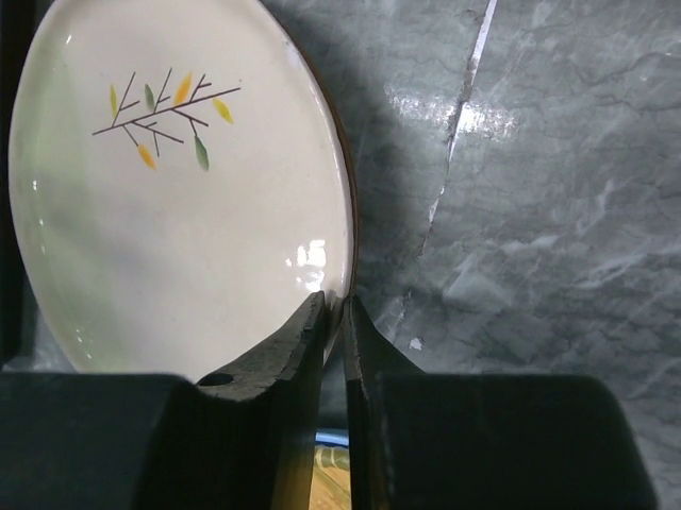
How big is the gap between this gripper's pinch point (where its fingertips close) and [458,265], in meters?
0.051

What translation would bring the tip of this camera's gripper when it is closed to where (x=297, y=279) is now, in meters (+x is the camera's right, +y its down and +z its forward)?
(-0.015, -0.008, 0.015)

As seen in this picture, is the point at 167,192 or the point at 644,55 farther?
the point at 167,192

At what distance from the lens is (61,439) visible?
0.031m

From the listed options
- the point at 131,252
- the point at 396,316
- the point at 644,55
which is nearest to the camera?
the point at 644,55

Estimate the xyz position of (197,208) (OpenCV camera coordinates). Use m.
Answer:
(-0.066, -0.019, 0.182)

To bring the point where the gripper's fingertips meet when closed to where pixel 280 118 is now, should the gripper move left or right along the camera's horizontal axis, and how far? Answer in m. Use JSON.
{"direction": "left", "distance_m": 0.020}

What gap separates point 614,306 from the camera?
5.56 inches

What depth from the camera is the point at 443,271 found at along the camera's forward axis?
165 millimetres

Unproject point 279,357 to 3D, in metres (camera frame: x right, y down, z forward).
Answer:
(-0.015, 0.022, 0.089)

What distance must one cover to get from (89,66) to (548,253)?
8.39 inches

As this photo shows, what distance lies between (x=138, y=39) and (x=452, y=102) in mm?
134

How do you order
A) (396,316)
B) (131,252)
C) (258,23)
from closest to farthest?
(258,23) < (396,316) < (131,252)

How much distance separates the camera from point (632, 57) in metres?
0.127

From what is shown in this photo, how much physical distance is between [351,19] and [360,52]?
1.3 centimetres

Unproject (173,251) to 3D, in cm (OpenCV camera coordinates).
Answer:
(-8.0, -0.1, 19.2)

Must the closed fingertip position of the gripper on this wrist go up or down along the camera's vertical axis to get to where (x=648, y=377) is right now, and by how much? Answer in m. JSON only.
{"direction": "down", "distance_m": 0.024}

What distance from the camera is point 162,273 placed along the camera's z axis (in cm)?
19.7

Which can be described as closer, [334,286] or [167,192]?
[334,286]

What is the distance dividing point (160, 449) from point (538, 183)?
143mm

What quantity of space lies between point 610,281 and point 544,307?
2.3 cm

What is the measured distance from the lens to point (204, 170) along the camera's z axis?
0.176 meters

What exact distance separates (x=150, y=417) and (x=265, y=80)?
5.65 inches

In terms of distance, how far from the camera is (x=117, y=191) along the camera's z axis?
0.200 meters

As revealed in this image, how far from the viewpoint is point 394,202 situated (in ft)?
0.552

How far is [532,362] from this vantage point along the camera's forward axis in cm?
15.6

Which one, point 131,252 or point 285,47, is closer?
point 285,47
